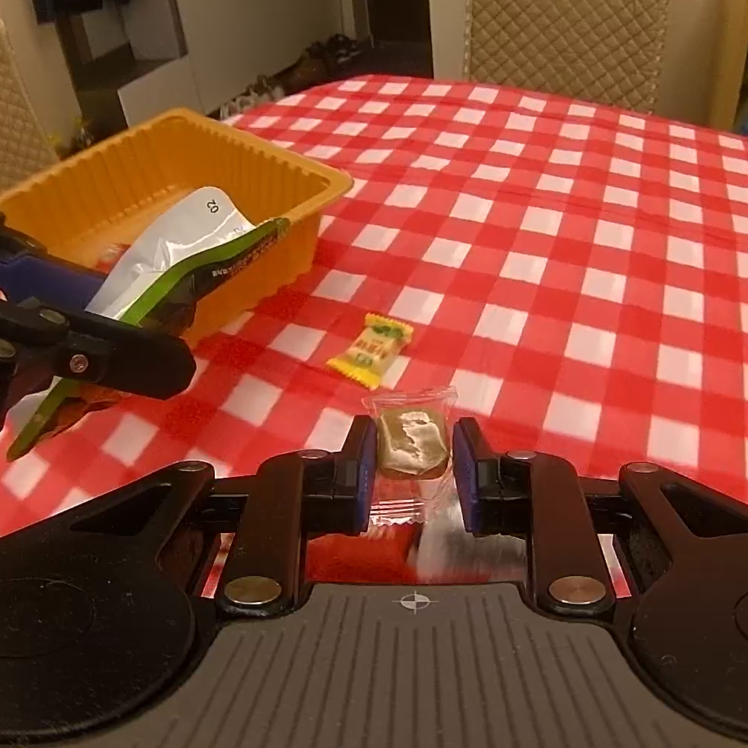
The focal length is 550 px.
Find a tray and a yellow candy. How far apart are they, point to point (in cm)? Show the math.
Tray: at (266, 151), depth ≈ 38.2 cm
Yellow candy: at (371, 352), depth ≈ 30.4 cm
Gap in the image plane ≈ 16.0 cm
Depth gap = 38.2 - 30.4 = 7.8 cm
Distance = √(gap in the image plane² + depth gap²) = √(16.0² + 7.8²) = 17.8 cm
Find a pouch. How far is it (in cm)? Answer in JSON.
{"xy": [170, 245], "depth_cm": 15.5}
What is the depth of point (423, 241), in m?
0.390
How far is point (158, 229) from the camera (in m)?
0.161
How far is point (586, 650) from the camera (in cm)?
4.6
